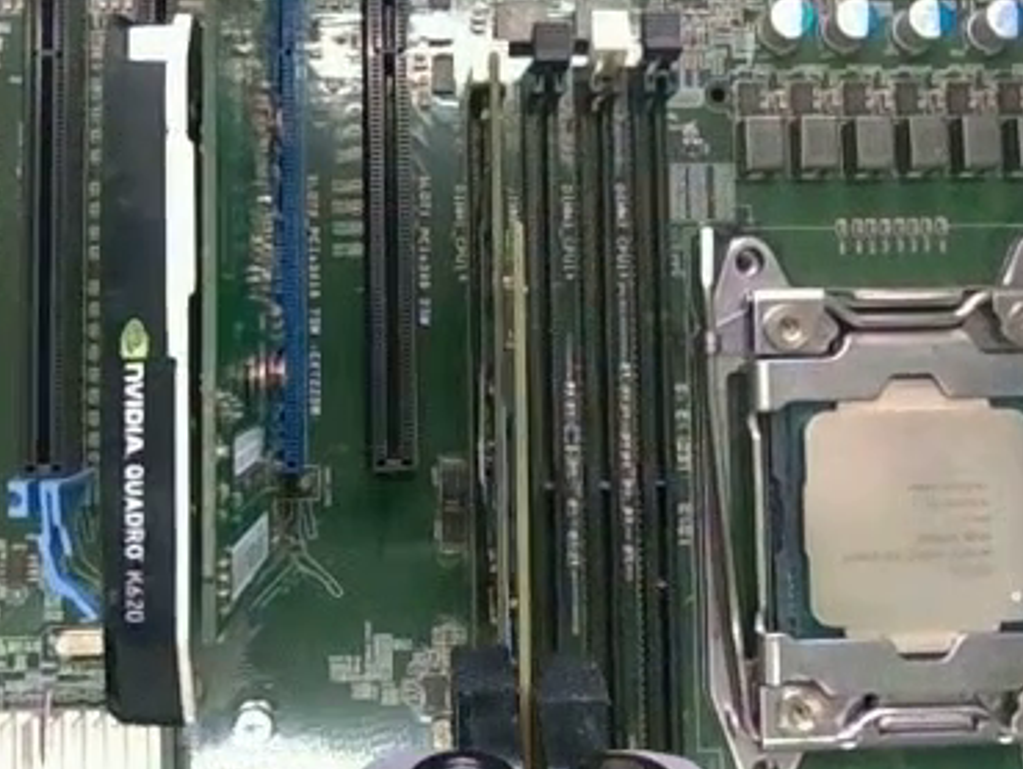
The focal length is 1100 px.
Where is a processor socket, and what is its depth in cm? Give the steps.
Position in the image: (911, 579)
Endpoints: (915, 291), (915, 745)
Size in pixels = 745 − 291 = 454 px
Physical size ≈ 8.2 cm
Distance = focal length × physical size ÷ size in pixels = 1100 × 8.2 ÷ 454 = 19.9 cm
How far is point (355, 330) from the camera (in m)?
0.204
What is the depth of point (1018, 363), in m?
0.201
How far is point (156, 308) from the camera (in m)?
0.134
